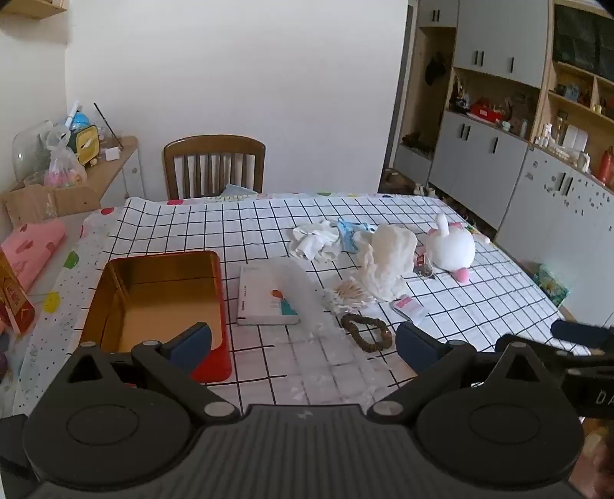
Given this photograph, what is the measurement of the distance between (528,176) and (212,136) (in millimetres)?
2114

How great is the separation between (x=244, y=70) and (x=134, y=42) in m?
0.51

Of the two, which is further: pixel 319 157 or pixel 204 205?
pixel 319 157

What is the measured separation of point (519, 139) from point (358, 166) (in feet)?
4.59

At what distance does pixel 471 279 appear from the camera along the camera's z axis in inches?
19.99

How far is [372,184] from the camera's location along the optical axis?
159.1 cm

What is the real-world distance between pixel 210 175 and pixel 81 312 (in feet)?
3.20

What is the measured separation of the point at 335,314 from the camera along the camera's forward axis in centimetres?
41.2

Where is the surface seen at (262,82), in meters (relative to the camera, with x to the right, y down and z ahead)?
(-0.183, -0.756, 1.086)

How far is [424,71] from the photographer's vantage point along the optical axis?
2.56 meters

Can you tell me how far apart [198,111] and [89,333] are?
109.4cm

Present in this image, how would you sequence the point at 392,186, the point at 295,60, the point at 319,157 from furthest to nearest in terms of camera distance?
the point at 392,186
the point at 319,157
the point at 295,60

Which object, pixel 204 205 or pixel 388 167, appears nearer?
pixel 204 205

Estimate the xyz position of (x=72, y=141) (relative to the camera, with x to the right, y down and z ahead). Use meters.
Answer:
(-0.779, -0.384, 0.670)

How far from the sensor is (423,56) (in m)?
2.44

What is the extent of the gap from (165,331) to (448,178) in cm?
271.6

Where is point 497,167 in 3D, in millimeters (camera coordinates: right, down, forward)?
(1556, -713, 1852)

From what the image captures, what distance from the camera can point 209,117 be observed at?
3.623ft

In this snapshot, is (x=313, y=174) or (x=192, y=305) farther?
(x=313, y=174)

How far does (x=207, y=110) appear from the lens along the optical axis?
3.549 ft

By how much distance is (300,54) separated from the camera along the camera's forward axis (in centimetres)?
105.0

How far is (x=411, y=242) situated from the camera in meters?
0.46

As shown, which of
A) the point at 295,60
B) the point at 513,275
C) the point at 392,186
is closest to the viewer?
the point at 513,275
